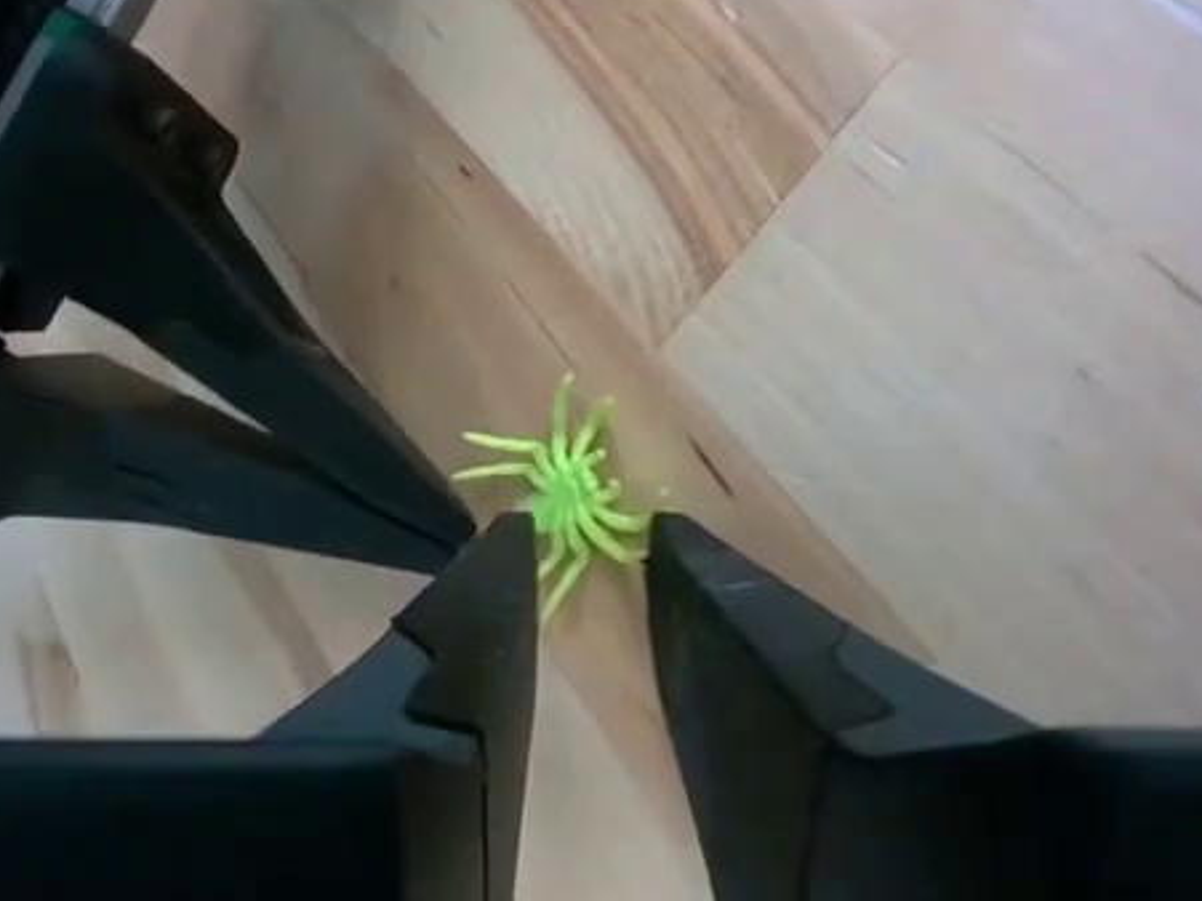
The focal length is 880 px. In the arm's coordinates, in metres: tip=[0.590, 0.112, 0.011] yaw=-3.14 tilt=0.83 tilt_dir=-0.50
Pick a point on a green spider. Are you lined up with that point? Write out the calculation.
Green spider: pixel (574, 491)
Spot straight below the gripper: (636, 564)
Error right in the image ≈ -0.009 m
Error up in the image ≈ 0.009 m
Image right, in the arm's axes = (cos(yaw), sin(yaw)) = (cos(-3.14), sin(-3.14)) = (-1.000, -0.002)
Image up, in the arm's axes = (-sin(yaw), cos(yaw)) = (0.002, -1.000)
Move = error right × image right + error up × image up = -0.009 × (-1.000, -0.002) + 0.009 × (0.002, -1.000) = (0.009, -0.009) m
Goal = tip + move = (0.590, 0.112) + (0.009, -0.009) = (0.599, 0.103) m
Length of the move = √(0.009² + (-0.009)²) = 0.013 m
Lined up (within 0.02 m)? 0.013 < 0.02, so yes
